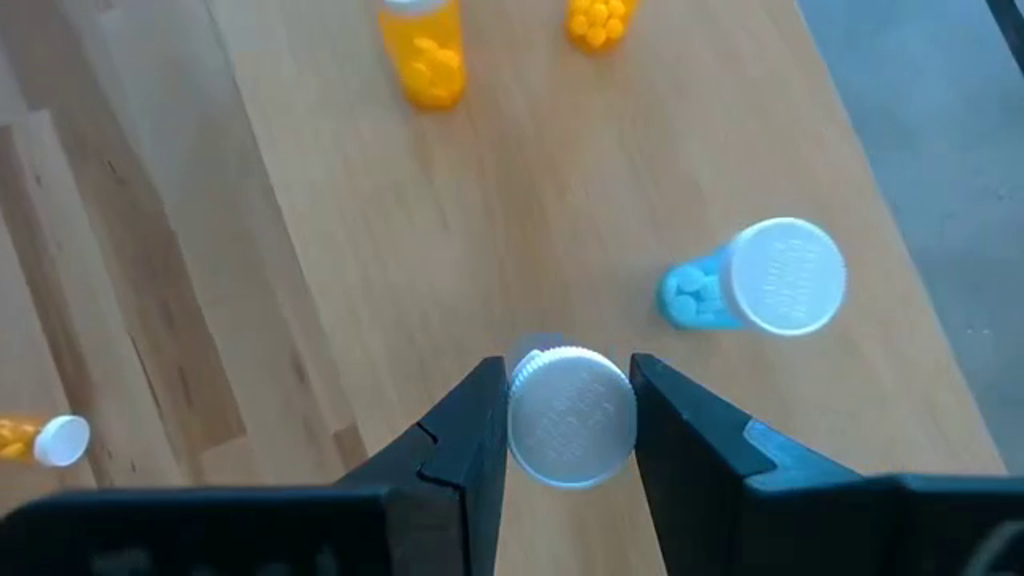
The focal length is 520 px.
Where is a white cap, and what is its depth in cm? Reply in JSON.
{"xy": [570, 394], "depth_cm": 9.7}
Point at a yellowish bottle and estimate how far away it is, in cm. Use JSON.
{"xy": [421, 31], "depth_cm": 14.3}
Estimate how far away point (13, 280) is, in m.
0.30
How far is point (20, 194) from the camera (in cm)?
30.6
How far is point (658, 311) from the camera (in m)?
0.17
